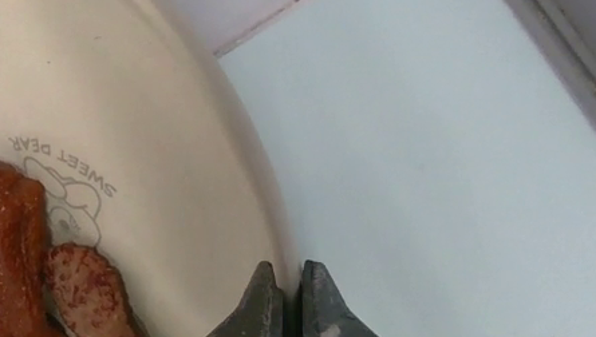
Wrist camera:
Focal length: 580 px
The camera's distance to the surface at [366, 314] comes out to 0.427 metres.
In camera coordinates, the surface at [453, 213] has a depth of 0.429 metres.
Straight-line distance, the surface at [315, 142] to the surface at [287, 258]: 0.335 metres.
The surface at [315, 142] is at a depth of 0.464 metres.
